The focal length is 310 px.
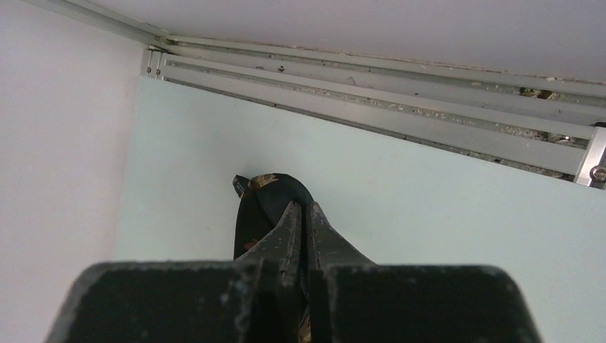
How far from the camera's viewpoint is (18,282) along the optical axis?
0.51 metres

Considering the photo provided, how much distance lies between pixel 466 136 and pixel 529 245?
0.348ft

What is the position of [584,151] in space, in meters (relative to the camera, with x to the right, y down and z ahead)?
(0.224, -0.016, 0.244)

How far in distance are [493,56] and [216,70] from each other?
1.196 ft

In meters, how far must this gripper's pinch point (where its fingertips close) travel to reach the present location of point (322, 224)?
0.04

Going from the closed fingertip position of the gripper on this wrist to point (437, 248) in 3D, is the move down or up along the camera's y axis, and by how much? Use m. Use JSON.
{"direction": "down", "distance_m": 0.053}

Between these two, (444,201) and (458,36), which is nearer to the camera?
(458,36)

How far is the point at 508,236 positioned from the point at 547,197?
0.04 m

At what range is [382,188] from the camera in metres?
0.31

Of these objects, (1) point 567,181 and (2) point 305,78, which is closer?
(1) point 567,181

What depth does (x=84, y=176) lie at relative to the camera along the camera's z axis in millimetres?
539

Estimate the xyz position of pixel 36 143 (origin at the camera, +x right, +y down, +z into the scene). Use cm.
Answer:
(-41.8, -4.4, 47.1)

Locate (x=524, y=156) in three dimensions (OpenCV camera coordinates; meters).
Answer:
(0.190, -0.013, 0.263)

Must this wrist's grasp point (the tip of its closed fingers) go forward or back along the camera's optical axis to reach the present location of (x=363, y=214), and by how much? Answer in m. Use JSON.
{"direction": "forward", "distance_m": 0.175}

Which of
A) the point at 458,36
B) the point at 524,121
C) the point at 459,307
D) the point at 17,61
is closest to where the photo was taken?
the point at 459,307

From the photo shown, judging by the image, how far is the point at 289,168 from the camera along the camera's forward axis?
1.229 ft

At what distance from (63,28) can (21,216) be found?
30.0 cm

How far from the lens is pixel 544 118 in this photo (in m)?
0.26

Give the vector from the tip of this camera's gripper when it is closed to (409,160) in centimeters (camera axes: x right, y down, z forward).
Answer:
(10.2, -2.9, 14.9)

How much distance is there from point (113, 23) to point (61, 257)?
418mm

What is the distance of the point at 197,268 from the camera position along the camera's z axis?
0.112 feet

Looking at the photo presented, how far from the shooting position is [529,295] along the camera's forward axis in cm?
24.9

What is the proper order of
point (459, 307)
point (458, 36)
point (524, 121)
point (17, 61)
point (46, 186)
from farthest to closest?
point (46, 186) → point (17, 61) → point (524, 121) → point (458, 36) → point (459, 307)

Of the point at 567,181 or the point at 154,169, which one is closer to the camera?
the point at 567,181

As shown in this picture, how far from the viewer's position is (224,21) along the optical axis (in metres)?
0.37

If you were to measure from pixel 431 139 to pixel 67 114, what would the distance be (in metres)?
0.55

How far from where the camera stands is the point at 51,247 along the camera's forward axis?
1.734 ft
